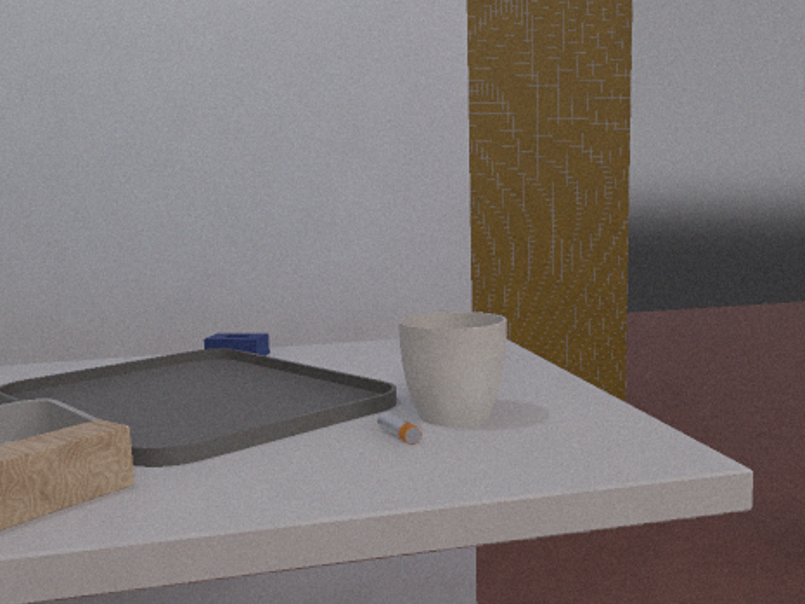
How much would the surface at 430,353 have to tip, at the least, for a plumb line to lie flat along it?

3°.

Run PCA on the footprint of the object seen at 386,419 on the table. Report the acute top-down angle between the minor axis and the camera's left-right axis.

25°.

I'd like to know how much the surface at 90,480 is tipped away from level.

90°.

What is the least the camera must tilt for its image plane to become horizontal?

82°.

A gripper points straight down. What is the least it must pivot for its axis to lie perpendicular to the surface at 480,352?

87°.

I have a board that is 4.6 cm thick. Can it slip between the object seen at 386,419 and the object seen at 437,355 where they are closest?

No.

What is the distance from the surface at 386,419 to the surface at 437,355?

6.3 cm.

